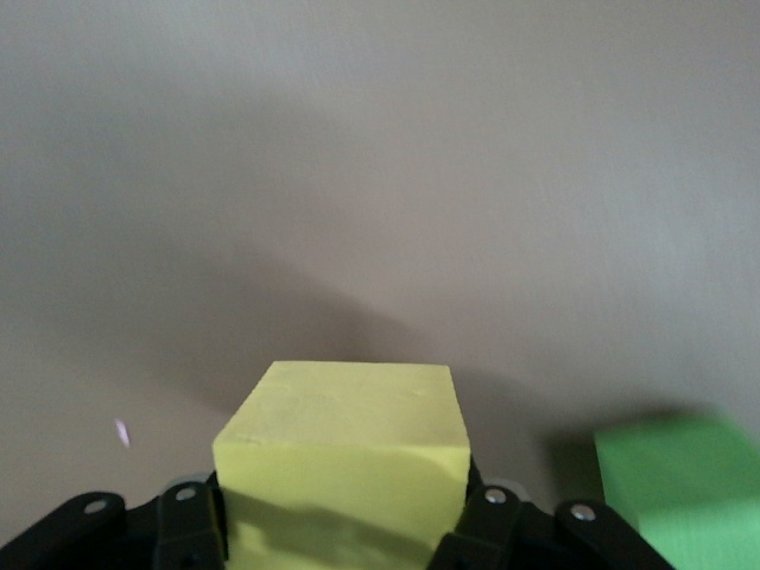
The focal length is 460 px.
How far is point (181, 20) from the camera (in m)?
0.190
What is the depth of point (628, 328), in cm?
20.5
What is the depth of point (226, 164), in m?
0.203
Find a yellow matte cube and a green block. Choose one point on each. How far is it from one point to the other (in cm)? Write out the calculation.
Yellow matte cube: at (341, 460), depth ≈ 11.2 cm
Green block: at (682, 475), depth ≈ 17.9 cm
Gap across the image ≈ 13.1 cm
Depth gap = 17.9 − 11.2 = 6.7 cm
Distance = √(gap across the image² + depth gap²) = √(13.1² + 6.7²) = 14.7 cm
